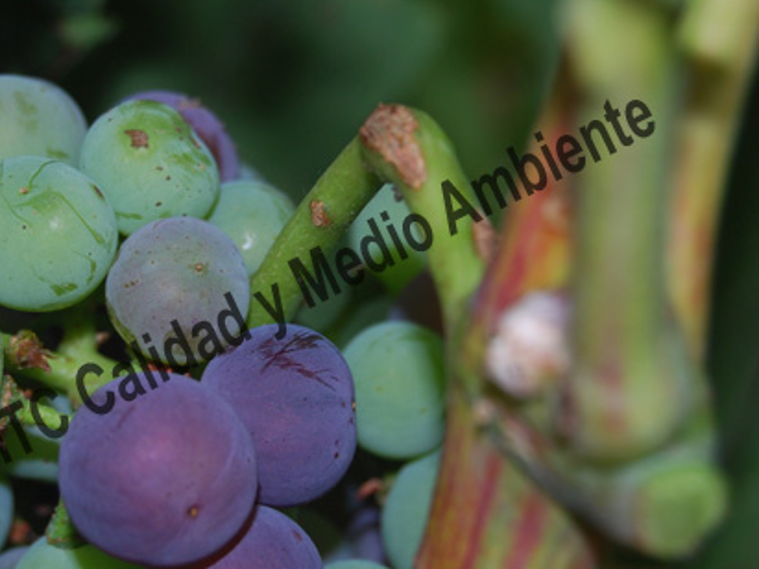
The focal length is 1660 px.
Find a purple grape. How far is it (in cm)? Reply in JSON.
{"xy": [290, 409], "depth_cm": 12.5}
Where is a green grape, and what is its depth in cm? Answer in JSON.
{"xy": [32, 233], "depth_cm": 12.8}
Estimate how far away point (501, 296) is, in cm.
9.9
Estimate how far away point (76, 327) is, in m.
0.14
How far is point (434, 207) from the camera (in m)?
0.11
